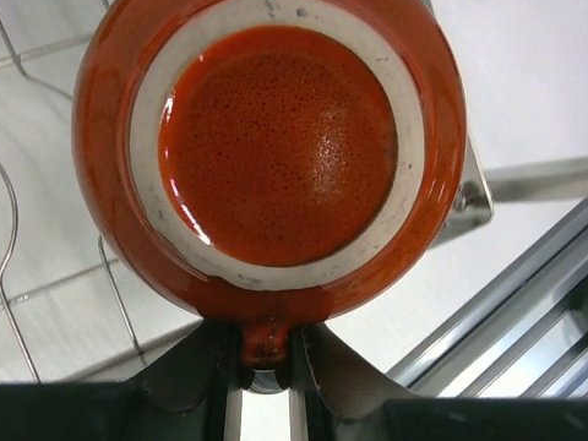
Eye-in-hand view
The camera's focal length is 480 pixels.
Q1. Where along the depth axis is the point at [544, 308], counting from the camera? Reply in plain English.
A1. Looks like 11.8 in.

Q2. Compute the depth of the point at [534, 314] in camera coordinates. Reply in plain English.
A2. Estimated at 11.7 in.

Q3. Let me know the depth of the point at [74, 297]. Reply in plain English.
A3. Close to 8.6 in.

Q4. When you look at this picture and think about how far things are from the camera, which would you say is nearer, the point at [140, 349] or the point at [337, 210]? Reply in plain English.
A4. Going with the point at [337, 210].

